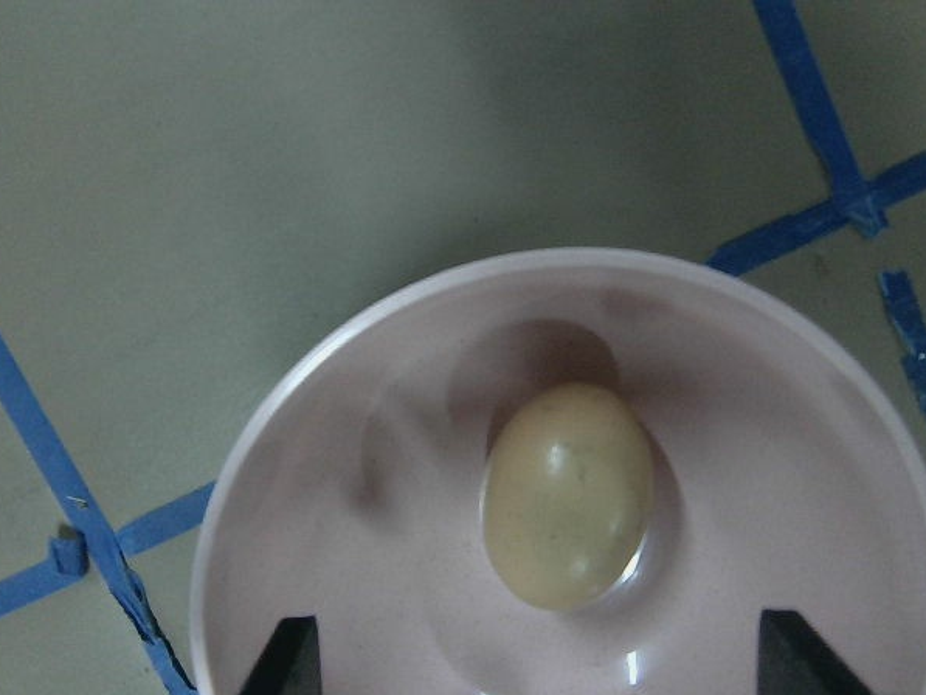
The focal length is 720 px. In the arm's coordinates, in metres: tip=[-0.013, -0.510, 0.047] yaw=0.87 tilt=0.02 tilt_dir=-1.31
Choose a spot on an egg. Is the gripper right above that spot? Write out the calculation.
Egg: pixel (568, 489)
Going straight down, the gripper lands at: (528, 600)
Gap right in the picture ~ 0.010 m
Gap up in the picture ~ 0.028 m
Picture right, in the arm's axes = (cos(yaw), sin(yaw)) = (cos(0.87), sin(0.87)) = (0.645, 0.764)
Picture up, in the arm's axes = (-sin(yaw), cos(yaw)) = (-0.764, 0.645)
Move = gap right * picture right + gap up * picture up = 0.010 * (0.645, 0.764) + 0.028 * (-0.764, 0.645) = (-0.015, 0.026) m
Goal = tip + move = (-0.013, -0.510) + (-0.015, 0.026) = (-0.028, -0.484) m
Distance to move = sqrt((-0.015)**2 + 0.026**2) = 0.030 m
Lined up (within 0.02 m)? 0.030 >= 0.02, so no
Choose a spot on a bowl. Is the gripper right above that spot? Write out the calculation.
Bowl: pixel (794, 497)
Going straight down, the gripper lands at: (528, 600)
Gap right in the picture ~ 0.065 m
Gap up in the picture ~ 0.025 m
Picture right, in the arm's axes = (cos(yaw), sin(yaw)) = (cos(0.87), sin(0.87)) = (0.645, 0.764)
Picture up, in the arm's axes = (-sin(yaw), cos(yaw)) = (-0.764, 0.645)
Move = gap right * picture right + gap up * picture up = 0.065 * (0.645, 0.764) + 0.025 * (-0.764, 0.645) = (0.023, 0.066) m
Goal = tip + move = (-0.013, -0.510) + (0.023, 0.066) = (0.010, -0.444) m
Distance to move = sqrt(0.023**2 + 0.066**2) = 0.070 m
Lined up (within 0.02 m)? 0.070 >= 0.02, so no
